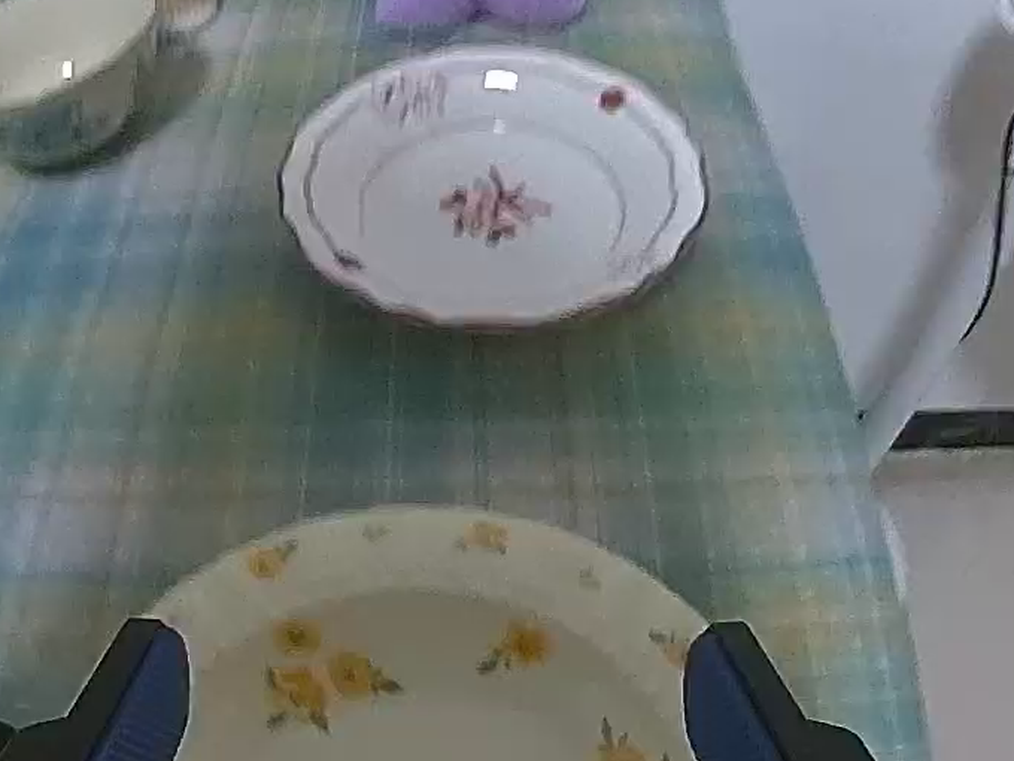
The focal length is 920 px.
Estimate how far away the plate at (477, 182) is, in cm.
37.8
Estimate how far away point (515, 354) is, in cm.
35.3
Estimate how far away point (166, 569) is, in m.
0.307
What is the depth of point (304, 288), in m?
0.380
